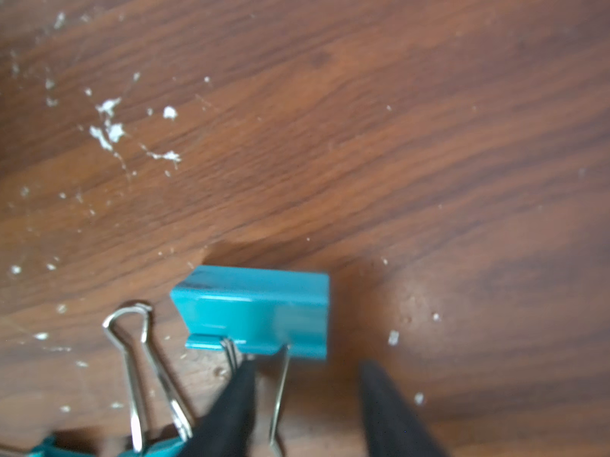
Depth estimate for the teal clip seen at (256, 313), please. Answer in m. 0.085 m.
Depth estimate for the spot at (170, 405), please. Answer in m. 0.103 m.
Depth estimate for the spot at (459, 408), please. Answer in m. 0.099 m.
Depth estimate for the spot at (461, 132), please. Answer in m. 0.094 m.
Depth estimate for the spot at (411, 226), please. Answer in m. 0.096 m.
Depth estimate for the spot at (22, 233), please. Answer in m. 0.103 m.
